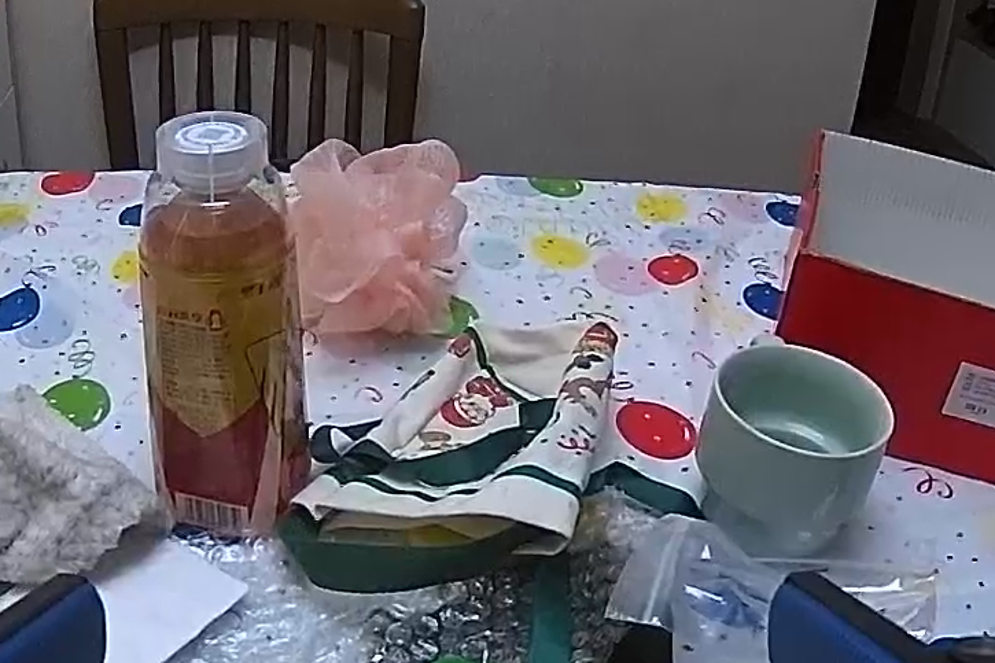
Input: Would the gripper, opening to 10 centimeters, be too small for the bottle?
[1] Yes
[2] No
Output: [2] No
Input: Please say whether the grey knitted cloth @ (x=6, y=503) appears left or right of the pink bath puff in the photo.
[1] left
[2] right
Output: [1] left
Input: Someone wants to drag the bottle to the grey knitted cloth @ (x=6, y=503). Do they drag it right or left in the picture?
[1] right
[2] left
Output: [2] left
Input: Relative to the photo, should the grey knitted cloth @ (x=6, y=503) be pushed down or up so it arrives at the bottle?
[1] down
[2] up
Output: [2] up
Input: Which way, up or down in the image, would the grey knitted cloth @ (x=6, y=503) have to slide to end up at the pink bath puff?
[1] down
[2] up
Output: [2] up
